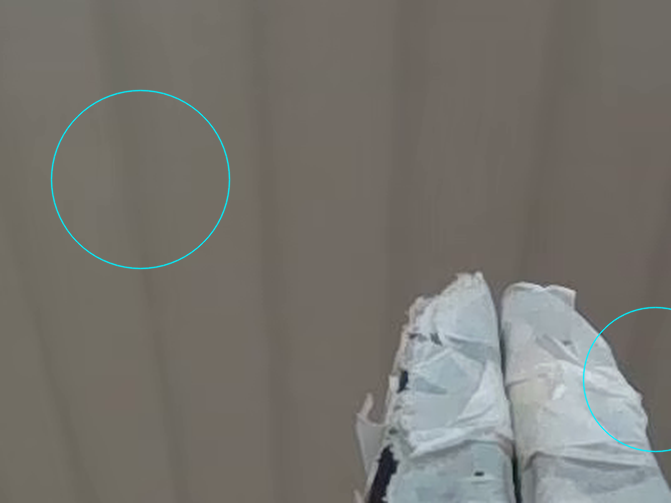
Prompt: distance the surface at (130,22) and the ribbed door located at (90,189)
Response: 6cm

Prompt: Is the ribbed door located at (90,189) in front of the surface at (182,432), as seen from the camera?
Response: Yes

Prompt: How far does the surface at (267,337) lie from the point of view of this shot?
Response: 40cm

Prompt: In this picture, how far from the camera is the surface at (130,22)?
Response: 33cm

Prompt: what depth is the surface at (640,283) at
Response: 37cm

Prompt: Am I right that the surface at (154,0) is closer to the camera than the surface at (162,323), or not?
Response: Yes

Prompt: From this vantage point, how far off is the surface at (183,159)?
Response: 36cm

